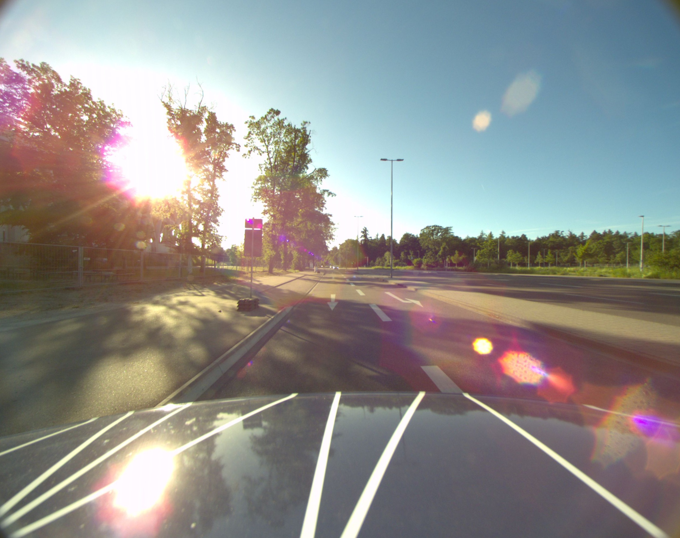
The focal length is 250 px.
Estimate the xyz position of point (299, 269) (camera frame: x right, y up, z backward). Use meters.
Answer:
(-8.26, -0.12, -49.94)

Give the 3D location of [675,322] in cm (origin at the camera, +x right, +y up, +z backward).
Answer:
(854, -137, -637)

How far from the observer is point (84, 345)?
183 inches

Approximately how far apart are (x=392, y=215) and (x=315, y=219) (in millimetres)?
18935

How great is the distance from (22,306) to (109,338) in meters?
6.03

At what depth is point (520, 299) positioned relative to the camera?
10.7m

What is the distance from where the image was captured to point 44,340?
16.1 ft

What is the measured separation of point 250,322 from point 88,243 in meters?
28.2

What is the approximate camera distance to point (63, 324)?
618cm

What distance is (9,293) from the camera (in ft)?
34.3

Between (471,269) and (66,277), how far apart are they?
164 feet

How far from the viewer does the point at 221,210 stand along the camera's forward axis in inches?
1172

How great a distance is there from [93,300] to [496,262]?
150 feet

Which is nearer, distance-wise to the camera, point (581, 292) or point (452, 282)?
point (581, 292)

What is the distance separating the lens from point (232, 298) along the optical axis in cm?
1142

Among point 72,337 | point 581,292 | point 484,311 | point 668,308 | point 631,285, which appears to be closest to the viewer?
point 72,337

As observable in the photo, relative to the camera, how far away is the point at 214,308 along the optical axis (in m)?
8.71

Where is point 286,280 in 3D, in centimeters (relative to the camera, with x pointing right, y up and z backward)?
(-509, -108, -2349)

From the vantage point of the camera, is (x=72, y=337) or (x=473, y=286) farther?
(x=473, y=286)

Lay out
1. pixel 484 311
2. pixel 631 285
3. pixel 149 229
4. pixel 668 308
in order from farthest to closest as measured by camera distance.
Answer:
pixel 149 229
pixel 631 285
pixel 668 308
pixel 484 311

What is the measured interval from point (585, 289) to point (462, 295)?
27.9ft

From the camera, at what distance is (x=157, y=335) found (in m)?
5.46

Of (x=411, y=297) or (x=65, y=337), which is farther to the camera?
(x=411, y=297)
